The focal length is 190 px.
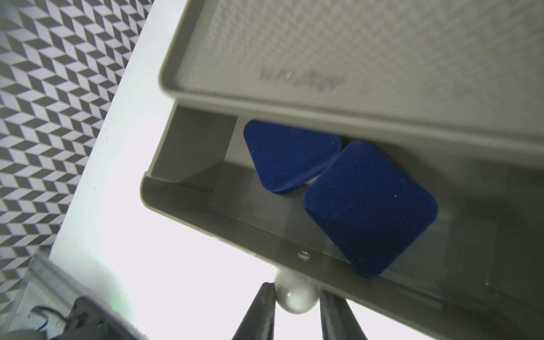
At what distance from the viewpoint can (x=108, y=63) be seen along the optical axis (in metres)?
0.479

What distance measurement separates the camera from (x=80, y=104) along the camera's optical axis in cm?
45.0

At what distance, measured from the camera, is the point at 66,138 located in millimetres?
441

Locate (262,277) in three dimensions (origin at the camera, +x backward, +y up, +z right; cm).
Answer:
(-28.6, -14.1, -3.5)

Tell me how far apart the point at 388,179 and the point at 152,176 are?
0.143 metres

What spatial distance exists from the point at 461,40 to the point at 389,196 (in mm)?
72

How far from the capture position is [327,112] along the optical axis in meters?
0.082

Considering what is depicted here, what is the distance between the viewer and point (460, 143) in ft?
0.217

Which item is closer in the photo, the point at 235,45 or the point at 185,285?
the point at 235,45

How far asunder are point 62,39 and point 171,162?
0.560 meters

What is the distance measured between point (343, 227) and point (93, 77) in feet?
2.170

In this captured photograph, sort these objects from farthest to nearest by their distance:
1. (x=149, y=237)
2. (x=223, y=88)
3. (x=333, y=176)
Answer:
(x=149, y=237), (x=333, y=176), (x=223, y=88)

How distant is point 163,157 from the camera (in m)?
0.117

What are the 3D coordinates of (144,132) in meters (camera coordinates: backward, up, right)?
(-0.419, 0.094, -0.312)

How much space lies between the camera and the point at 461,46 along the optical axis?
0.233ft

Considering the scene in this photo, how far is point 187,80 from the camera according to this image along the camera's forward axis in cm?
11.0

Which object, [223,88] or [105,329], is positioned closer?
[223,88]

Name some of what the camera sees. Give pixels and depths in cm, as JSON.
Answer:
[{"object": "dark blue brooch box", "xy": [289, 159], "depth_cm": 13.3}]
